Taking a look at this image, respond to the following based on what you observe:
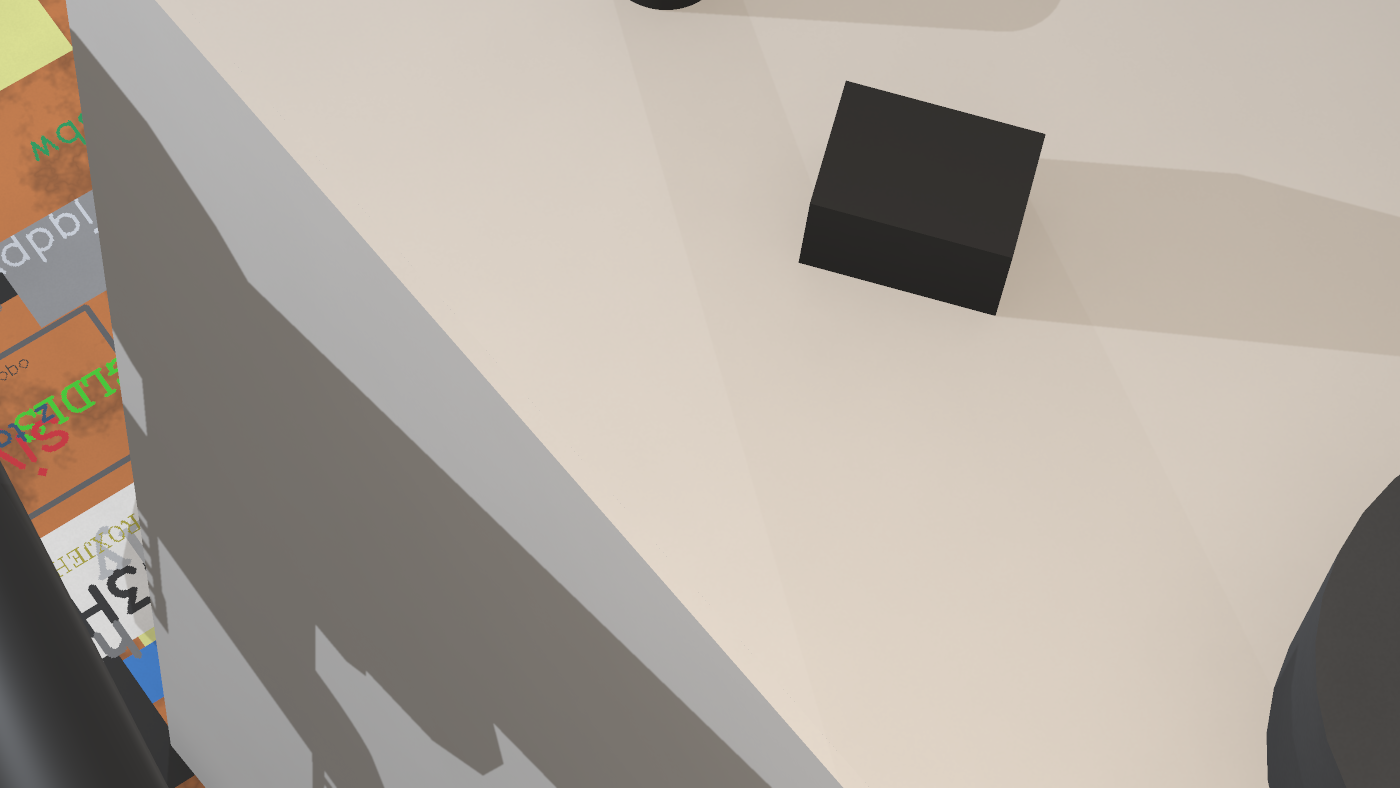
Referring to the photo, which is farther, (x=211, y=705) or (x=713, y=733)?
(x=211, y=705)

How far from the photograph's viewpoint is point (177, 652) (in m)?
1.259

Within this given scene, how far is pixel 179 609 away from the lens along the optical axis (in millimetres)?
1219

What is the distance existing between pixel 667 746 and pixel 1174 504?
0.126 metres

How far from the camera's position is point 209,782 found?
1.342m

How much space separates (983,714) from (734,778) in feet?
0.229

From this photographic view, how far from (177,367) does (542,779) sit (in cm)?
14.6

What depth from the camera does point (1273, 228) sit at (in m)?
0.865

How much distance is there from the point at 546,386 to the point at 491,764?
0.208m

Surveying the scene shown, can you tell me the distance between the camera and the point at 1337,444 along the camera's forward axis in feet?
2.772

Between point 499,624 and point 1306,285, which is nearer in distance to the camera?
point 1306,285

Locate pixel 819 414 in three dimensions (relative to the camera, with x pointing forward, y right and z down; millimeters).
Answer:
(840, 24, 4)

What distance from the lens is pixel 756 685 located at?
81.4 cm

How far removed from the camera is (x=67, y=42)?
1466mm

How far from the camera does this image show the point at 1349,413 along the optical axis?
33.38 inches

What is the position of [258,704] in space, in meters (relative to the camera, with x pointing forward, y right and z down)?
(1.208, -0.128, 0.090)

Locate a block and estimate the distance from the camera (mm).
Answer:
(920, 198), 833 mm

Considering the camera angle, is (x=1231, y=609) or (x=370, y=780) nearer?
(x=1231, y=609)
